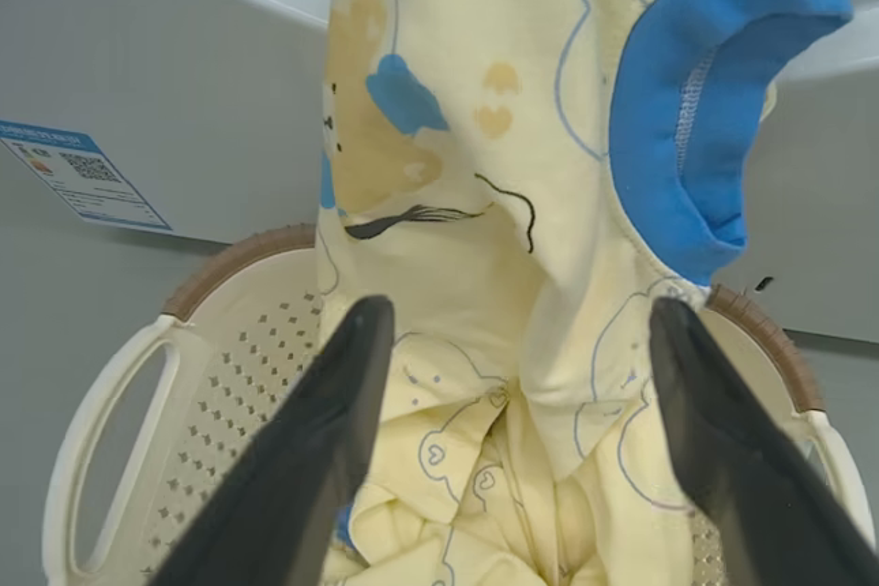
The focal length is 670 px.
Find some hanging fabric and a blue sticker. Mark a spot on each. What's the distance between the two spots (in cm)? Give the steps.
Hanging fabric: pixel (492, 154), depth ~ 20.4 cm
Blue sticker: pixel (78, 175), depth ~ 38.6 cm
Gap in the image plane ~ 25.0 cm
Depth gap = 38.6 - 20.4 = 18.2 cm
Straight-line distance = sqrt(gap in the image plane**2 + depth gap**2) = sqrt(25.0**2 + 18.2**2) = 30.9 cm
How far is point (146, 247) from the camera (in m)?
0.465
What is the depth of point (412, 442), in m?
0.343
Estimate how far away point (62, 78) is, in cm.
30.1
